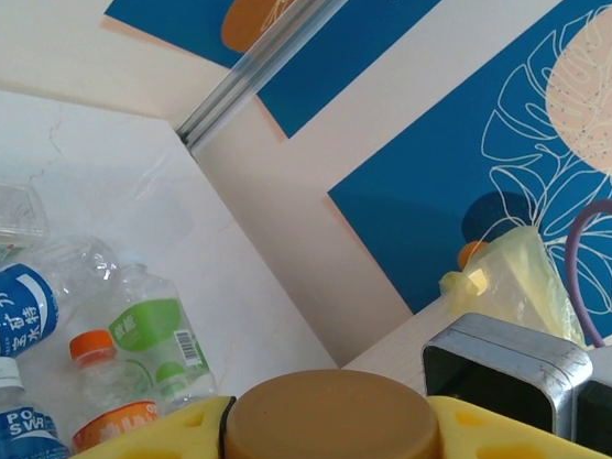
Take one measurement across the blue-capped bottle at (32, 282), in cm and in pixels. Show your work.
Actual size ≈ 6.0 cm
Endpoints: (21, 254), (51, 331)
Apparent size = √((51 − 21)² + (331 − 254)²) = 83 px
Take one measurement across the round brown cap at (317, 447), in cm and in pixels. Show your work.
Actual size ≈ 3.7 cm
Endpoints: (223, 447), (439, 447)
Apparent size = 439 − 223 = 216 px
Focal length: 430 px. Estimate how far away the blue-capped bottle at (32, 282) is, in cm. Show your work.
Distance = focal length × actual size / apparent size = 430 × 6.0 / 83 = 31.1 cm
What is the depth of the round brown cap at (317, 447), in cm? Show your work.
Distance = focal length × actual size / apparent size = 430 × 3.7 / 216 = 7.4 cm
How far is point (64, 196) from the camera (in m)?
0.45
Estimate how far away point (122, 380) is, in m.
0.33
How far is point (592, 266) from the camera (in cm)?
59.1
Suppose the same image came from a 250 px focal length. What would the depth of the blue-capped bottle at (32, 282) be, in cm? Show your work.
Distance = focal length × actual size / apparent size = 250 × 6.0 / 83 = 18.1 cm
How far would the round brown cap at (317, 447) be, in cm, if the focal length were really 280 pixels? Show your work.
Distance = focal length × actual size / apparent size = 280 × 3.7 / 216 = 4.8 cm
